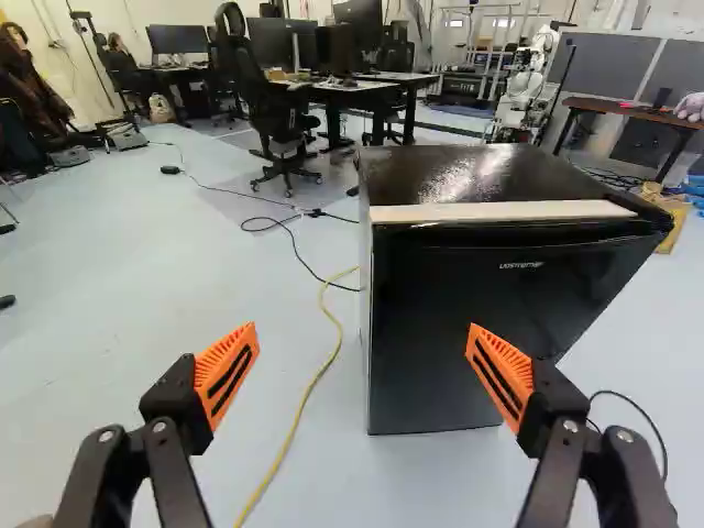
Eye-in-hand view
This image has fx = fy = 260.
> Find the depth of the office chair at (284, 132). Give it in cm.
I'd say 186.6 cm.
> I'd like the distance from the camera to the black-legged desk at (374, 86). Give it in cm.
Close to 160.8 cm.
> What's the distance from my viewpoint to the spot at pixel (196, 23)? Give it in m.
About 4.152 m from the camera.
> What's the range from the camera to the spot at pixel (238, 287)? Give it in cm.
Its depth is about 142.1 cm.
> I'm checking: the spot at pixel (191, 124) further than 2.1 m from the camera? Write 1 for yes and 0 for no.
1
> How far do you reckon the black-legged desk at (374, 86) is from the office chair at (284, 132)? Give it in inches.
~27.5 in
